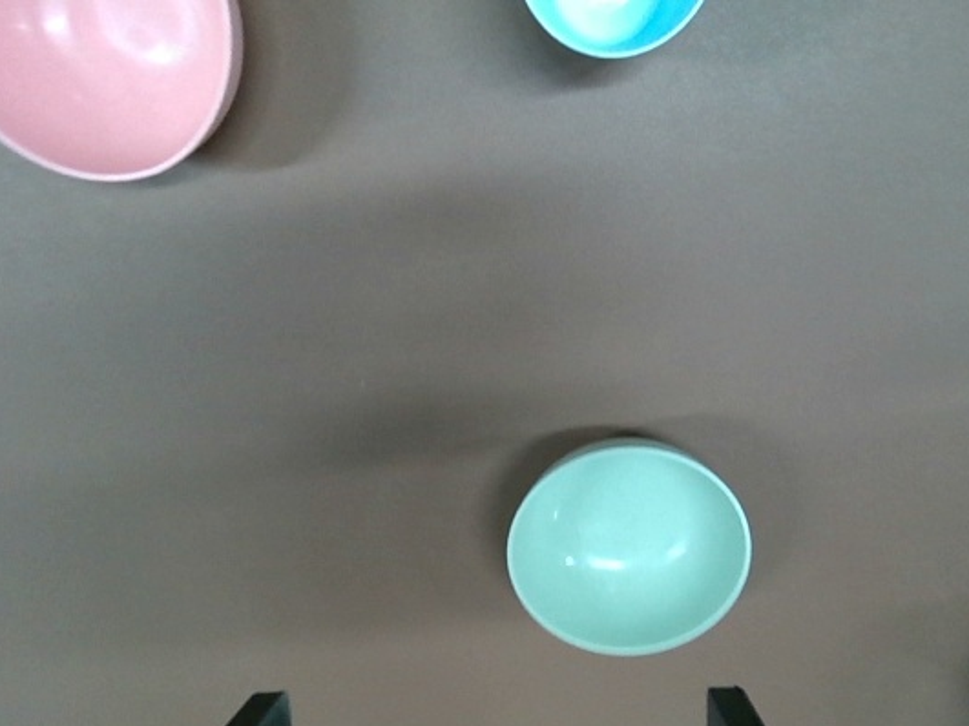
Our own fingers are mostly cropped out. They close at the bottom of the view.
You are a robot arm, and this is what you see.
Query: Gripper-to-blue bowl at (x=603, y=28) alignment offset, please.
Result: Right by 3.8 centimetres; up by 23.0 centimetres.
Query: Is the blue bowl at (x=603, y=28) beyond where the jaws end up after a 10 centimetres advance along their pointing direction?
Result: Yes.
